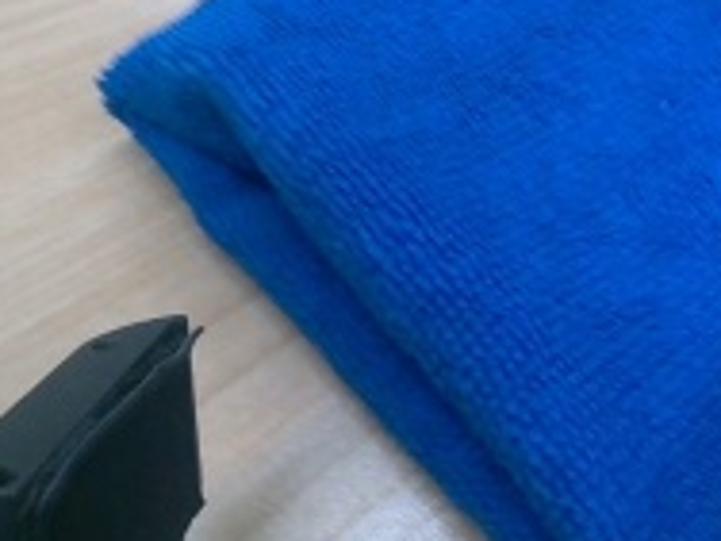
Depth of the cloth @ (x=684, y=197) from the viewer? Say it as you would aloud. Twelve centimetres
How far would I have to move to get from the spot at pixel (x=511, y=473) to the cloth @ (x=684, y=197) in a straight line? Say it as you would aloud. Five centimetres
Depth check: which is nearer the camera, the spot at pixel (x=281, y=450) or the spot at pixel (x=13, y=212)? The spot at pixel (x=281, y=450)
camera to the spot at pixel (x=251, y=132) distance pls
Say it as you would aloud. Twelve centimetres
Depth to the spot at pixel (x=435, y=408), please. Say it as you would aloud. Eleven centimetres
